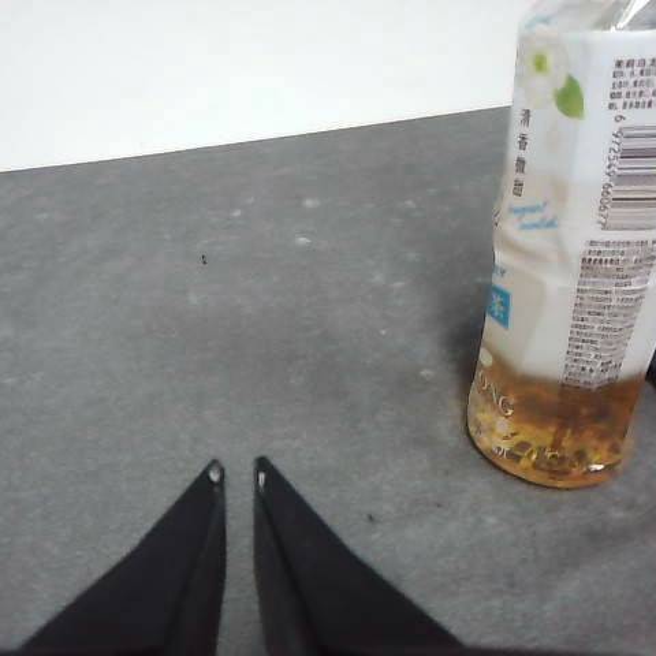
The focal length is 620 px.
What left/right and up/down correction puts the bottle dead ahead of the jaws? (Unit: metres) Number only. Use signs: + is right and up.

(0.11, 0.01)

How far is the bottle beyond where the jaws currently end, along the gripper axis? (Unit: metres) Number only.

0.09

